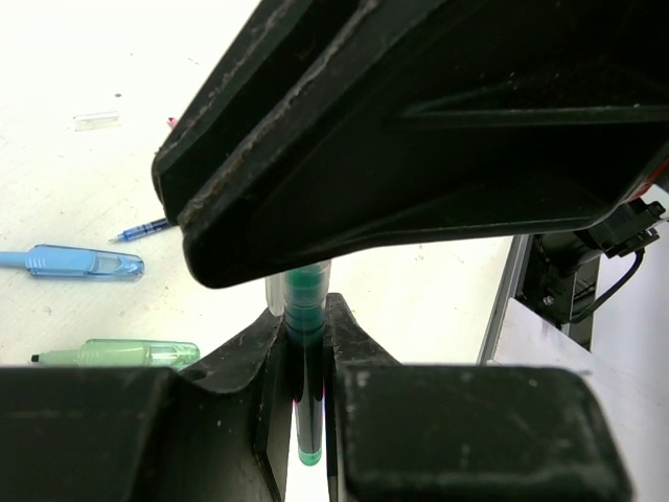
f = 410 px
[request] What distance separates the pale green pen at (131, 354) from the camera?
[a] 65.0 centimetres [b] 31.3 centimetres
[reply] b
[request] I want to know how far point (594, 337) is from the camera.
[a] 94.4 centimetres [b] 50.7 centimetres
[reply] b
[request] Need depth of the thin blue pen at (144, 228) from the camera.
[a] 37.7 centimetres [b] 67.9 centimetres
[reply] a
[request] Note to self: check how much farther point (191, 52) is from the camera than point (127, 233).
[a] 7.0 centimetres [b] 14.9 centimetres
[reply] b
[request] The thin blue pen at (144, 228) is how far from the pale green pen at (131, 354)?
[a] 2.6 centimetres [b] 7.2 centimetres [c] 12.0 centimetres [d] 4.4 centimetres
[reply] c
[request] What's the z-distance of the pale blue pen at (82, 261) from the camera?
[a] 68.8 centimetres [b] 33.4 centimetres
[reply] b
[request] Distance of point (594, 337) relative to point (145, 167)?
[a] 102.5 centimetres [b] 16.6 centimetres [c] 55.8 centimetres [d] 30.4 centimetres
[reply] c
